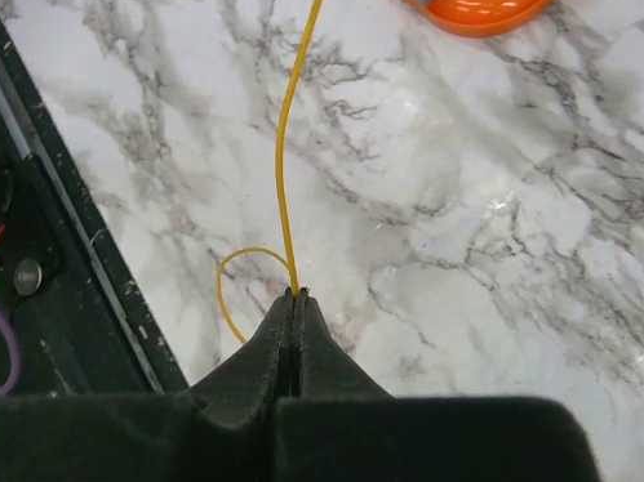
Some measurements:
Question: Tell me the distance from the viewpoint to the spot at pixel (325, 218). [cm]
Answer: 33.2 centimeters.

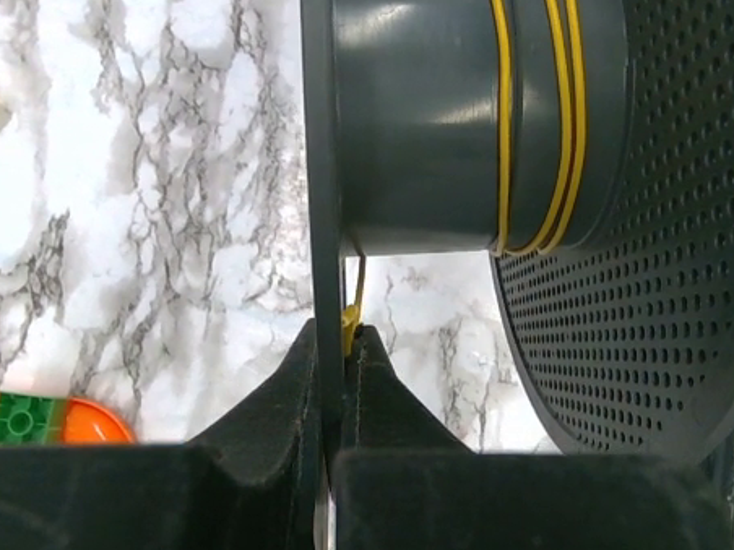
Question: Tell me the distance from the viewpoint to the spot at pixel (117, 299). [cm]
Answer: 41.1 centimeters.

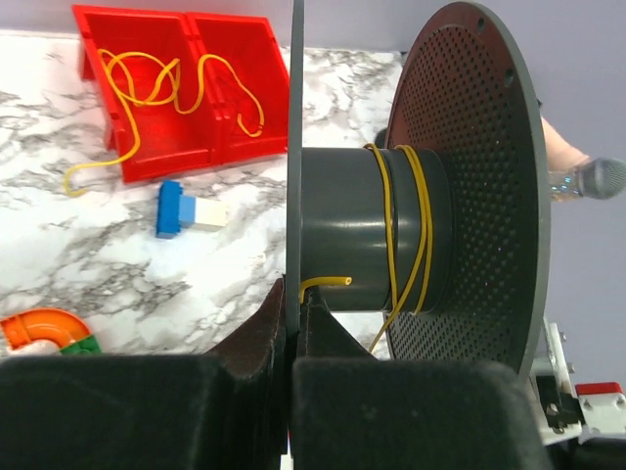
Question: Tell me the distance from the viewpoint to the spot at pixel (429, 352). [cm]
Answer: 16.5 centimeters.

